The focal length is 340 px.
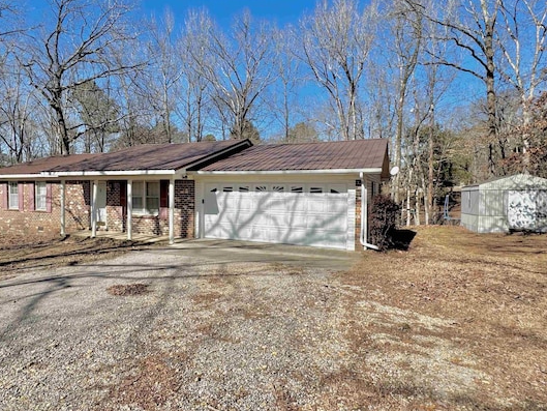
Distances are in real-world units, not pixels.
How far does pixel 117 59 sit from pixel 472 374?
22.1m

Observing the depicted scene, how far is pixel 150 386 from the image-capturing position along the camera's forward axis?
116 inches

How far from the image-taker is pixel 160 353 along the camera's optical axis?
357cm

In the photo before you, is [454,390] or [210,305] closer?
[454,390]

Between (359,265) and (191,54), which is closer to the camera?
(359,265)

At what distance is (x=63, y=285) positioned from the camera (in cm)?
612

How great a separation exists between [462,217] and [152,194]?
627 inches

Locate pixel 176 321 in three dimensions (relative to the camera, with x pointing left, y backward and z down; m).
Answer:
(1.28, -4.46, 1.52)

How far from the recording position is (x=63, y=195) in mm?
12514

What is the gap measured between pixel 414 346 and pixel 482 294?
116 inches

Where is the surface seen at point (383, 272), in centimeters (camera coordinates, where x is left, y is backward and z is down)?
(-234, -736, 143)

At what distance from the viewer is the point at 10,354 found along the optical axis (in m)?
3.49

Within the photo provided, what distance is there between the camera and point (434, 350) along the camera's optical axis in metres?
3.76

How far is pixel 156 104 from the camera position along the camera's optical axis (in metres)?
24.4

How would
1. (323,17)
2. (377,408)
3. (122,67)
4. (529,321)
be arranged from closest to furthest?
(377,408)
(529,321)
(122,67)
(323,17)

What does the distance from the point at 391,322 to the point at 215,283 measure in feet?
10.4

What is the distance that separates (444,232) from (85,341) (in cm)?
1557

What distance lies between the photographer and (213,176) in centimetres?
1103

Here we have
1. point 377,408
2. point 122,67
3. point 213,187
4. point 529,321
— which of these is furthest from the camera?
point 122,67

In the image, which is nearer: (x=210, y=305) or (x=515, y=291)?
(x=210, y=305)

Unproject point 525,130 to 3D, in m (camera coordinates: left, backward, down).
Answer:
(-8.18, -11.27, -2.42)

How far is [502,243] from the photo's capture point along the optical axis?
12587 mm

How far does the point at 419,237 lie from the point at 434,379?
11.2 m
